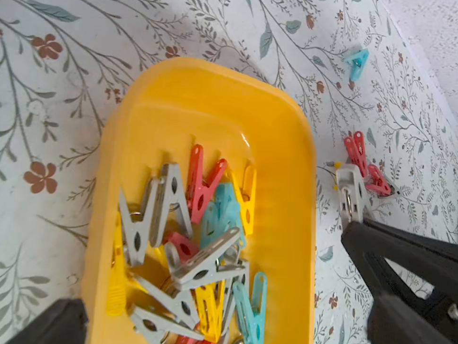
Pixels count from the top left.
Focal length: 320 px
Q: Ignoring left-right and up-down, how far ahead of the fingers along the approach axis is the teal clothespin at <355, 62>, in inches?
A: Approx. 14.8 inches.
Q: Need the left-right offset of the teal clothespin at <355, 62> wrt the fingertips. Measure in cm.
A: Right by 16.9 centimetres.
